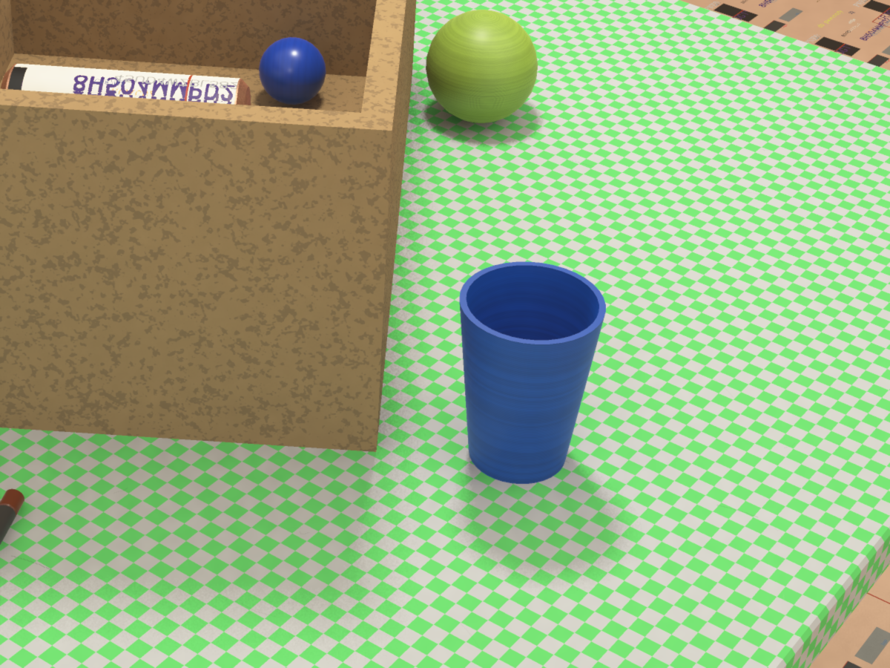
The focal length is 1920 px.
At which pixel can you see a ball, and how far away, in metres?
(292, 70), 1.131 metres

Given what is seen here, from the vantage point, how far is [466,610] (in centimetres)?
81.0

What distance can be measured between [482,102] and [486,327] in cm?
32.0

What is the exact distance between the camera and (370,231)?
825 millimetres

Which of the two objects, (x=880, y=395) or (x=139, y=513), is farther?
(x=880, y=395)

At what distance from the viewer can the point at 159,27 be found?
3.861ft

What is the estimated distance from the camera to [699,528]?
86.3cm

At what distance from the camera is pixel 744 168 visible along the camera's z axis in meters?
1.13

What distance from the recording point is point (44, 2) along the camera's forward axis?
117.0 cm

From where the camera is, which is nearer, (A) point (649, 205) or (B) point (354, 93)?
(A) point (649, 205)

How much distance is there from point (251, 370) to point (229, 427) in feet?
0.11

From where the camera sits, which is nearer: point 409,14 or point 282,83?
point 409,14

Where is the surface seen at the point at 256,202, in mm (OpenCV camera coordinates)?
(-80, -56, 819)

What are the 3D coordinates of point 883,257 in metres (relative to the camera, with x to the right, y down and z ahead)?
(0.242, -0.042, 1.060)

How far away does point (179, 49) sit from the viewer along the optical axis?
1.19 metres

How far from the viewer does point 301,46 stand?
3.728 feet

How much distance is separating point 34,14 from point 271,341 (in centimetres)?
41.0
